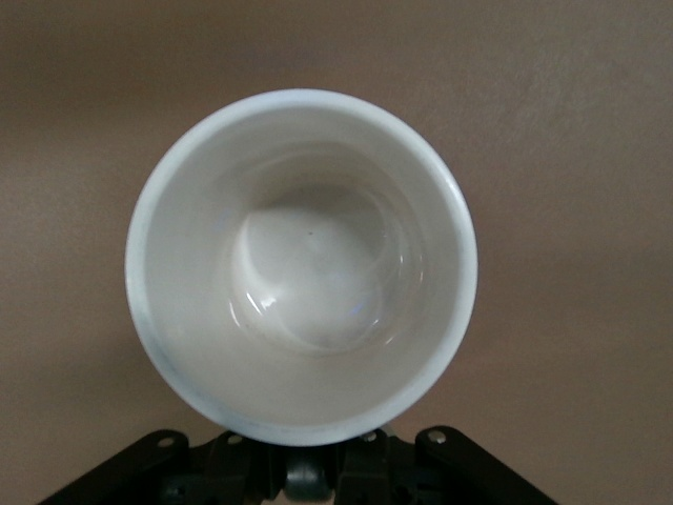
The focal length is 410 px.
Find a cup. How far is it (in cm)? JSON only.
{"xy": [302, 246], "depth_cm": 18.4}
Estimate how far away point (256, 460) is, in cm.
10.7
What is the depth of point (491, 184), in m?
0.20
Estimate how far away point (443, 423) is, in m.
0.21
